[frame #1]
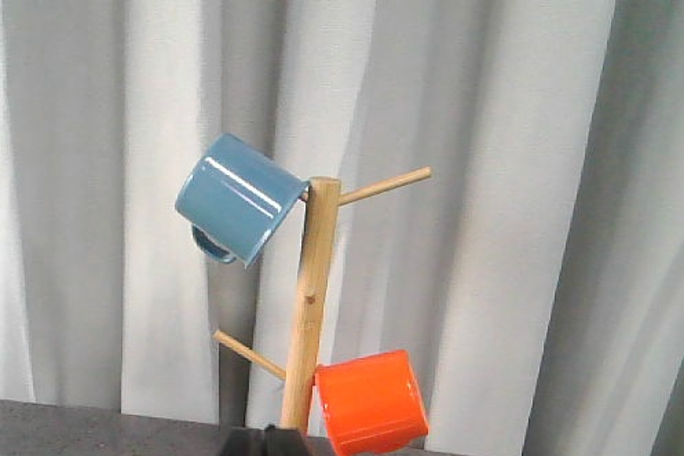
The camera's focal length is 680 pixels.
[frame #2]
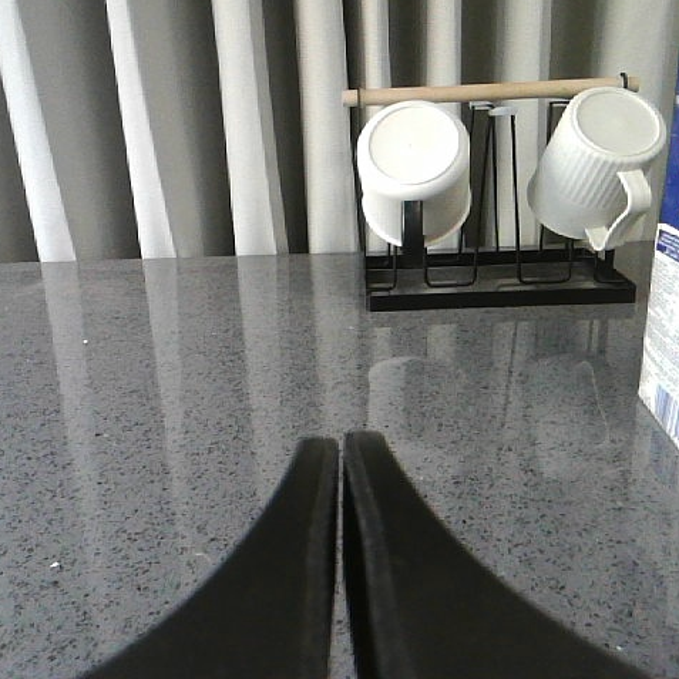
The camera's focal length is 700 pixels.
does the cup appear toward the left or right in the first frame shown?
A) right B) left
B
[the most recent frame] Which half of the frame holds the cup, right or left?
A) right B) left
A
